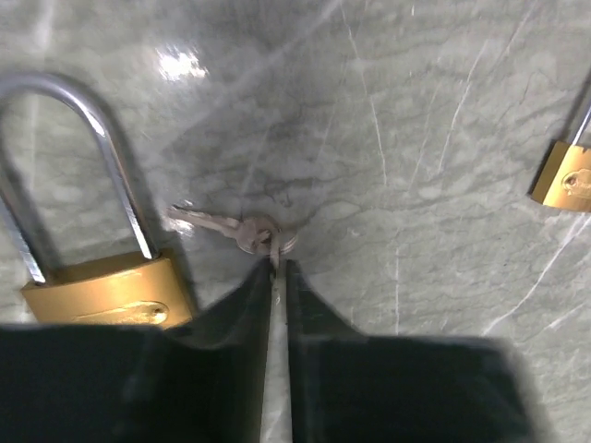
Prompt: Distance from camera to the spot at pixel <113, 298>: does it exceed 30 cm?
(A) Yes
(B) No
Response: (B)

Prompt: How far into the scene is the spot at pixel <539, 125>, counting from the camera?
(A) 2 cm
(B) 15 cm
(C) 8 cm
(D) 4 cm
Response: (B)

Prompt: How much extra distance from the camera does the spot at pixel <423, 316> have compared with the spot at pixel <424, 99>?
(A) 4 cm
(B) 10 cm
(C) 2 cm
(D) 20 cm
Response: (A)

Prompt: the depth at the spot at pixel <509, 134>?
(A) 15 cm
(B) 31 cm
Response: (A)

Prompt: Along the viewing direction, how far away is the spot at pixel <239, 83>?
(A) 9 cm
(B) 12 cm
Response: (B)

